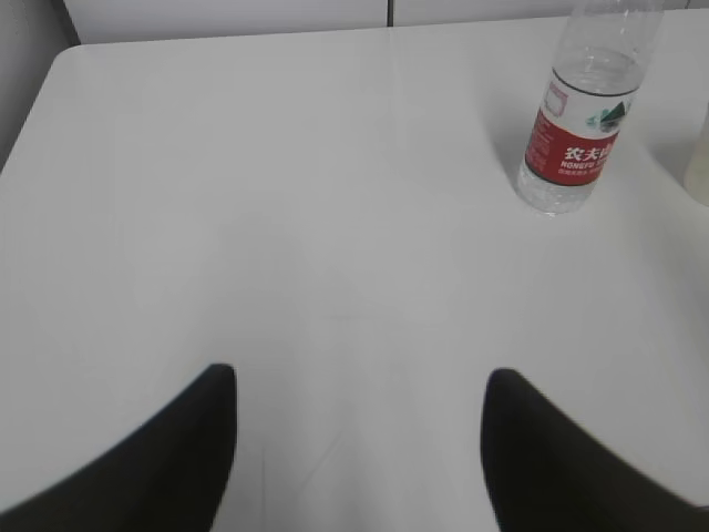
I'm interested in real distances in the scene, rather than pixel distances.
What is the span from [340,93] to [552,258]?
0.287m

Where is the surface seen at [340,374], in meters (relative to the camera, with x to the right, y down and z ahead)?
(-0.010, 0.086, 0.371)

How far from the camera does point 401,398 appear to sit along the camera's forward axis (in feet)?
1.178

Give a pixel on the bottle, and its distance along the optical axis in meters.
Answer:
(576, 132), 0.398 meters

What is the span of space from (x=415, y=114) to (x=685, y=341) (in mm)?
315

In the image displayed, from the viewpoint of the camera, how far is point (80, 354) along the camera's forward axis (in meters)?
0.384

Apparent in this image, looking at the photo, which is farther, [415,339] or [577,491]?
[415,339]

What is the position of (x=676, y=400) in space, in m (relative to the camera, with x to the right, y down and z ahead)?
(0.208, 0.099, 0.355)

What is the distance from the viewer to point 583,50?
1.223 feet

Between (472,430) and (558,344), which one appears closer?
(472,430)

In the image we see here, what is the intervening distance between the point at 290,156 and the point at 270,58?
177 mm

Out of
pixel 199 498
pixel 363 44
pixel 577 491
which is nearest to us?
pixel 577 491

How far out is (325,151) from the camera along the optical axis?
1.714 feet

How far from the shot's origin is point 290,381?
36.8cm

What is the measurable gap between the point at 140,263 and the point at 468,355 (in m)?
0.264

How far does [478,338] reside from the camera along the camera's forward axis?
387 millimetres

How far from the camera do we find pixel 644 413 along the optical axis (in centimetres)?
35.0

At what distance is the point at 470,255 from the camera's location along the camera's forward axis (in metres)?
0.437
